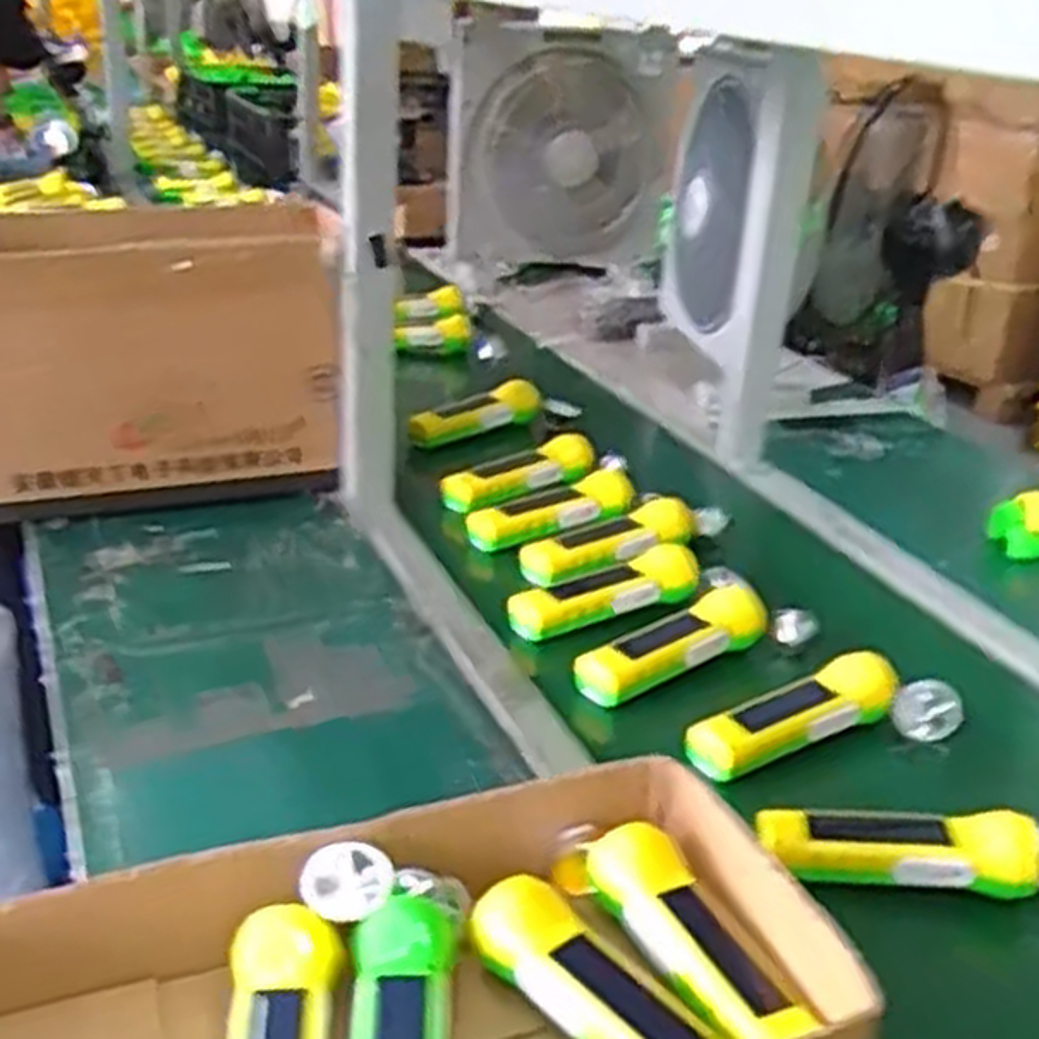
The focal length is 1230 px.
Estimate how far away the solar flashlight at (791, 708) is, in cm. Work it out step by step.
Edges: (686, 758), (895, 672)
Actual size ≈ 16.5 cm
Apparent size = √((895 − 686)² + (758 − 672)²) = 226 px
Distance from the camera = focal length × actual size / apparent size = 1230 × 16.5 / 226 = 89.8 cm
